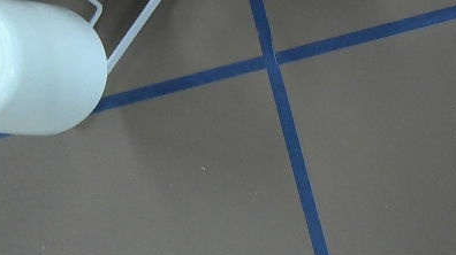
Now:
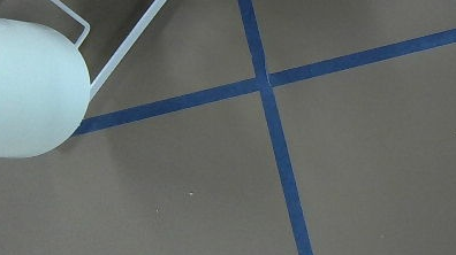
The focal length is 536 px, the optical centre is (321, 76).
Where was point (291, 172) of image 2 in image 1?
[299, 146]
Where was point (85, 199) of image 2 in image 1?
[102, 174]
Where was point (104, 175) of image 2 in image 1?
[119, 150]
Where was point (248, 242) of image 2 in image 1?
[259, 213]
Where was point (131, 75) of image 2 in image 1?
[143, 54]
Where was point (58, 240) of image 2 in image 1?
[77, 213]
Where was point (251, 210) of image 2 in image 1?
[261, 182]
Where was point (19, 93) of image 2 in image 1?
[43, 72]
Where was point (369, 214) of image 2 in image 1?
[374, 184]
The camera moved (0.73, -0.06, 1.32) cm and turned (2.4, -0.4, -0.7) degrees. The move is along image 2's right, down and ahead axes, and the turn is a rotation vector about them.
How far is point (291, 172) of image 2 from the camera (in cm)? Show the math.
In image 1: (299, 146)
Lens distortion: small
Without the rotation = (299, 146) rotated by (-2.4, 0.4, 0.7) degrees = (302, 169)
Parallax in x = 302 - 291 = 11 px
Pixels from centre = 302 - 321 = -19 px
Depth = (focal length × move right - pixels from centre × move ahead) / parallax = (536 × 0.73 - (-19) × 1.32) / 11 = (391.28 - (-25.08)) / 11 = 416.36 / 11 = 37.9 cm
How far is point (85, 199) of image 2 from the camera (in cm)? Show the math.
In image 1: (102, 174)
Lens distortion: small
Without the rotation = (102, 174) rotated by (-2.4, 0.4, 0.7) degrees = (103, 194)
Parallax in x = 103 - 85 = 18 px
Pixels from centre = 103 - 321 = -218 px
Depth = (focal length × move right - pixels from centre × move ahead) / parallax = (536 × 0.73 - (-218) × 1.32) / 18 = (391.28 - (-287.76)) / 18 = 679.04 / 18 = 37.7 cm
